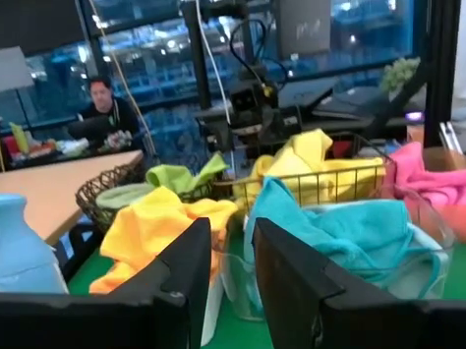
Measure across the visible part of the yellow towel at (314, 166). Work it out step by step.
Actual size ~ 21.4 cm
Edges: (251, 171), (383, 161)
Apparent size = sqrt((383 - 251)**2 + (171 - 161)**2) = 132 px
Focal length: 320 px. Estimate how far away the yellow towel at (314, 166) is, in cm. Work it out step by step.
Distance = focal length * actual size / apparent size = 320 * 21.4 / 132 = 51.9 cm
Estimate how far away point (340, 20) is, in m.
3.07
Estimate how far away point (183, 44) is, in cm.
334.0
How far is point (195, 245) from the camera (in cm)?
8.3
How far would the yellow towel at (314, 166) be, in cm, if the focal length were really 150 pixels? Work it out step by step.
Distance = focal length * actual size / apparent size = 150 * 21.4 / 132 = 24.3 cm
